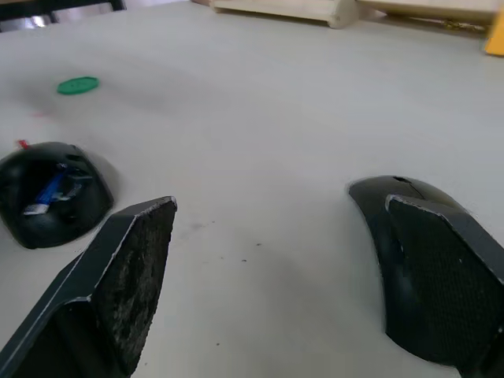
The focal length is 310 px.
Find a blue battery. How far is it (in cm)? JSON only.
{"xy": [49, 190], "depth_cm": 18.0}
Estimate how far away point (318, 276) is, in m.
0.151
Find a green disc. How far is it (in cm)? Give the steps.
Pixel: (78, 84)
Edges: (56, 89), (99, 82)
Apparent span = sqrt((99 - 56)^2 + (89 - 82)^2) = 44 px
Real span: about 5.0 cm
Distance = focal length * real span / apparent span = 310 * 5.0 / 44 = 35.2 cm
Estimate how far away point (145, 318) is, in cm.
7.2
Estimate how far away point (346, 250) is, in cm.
16.3
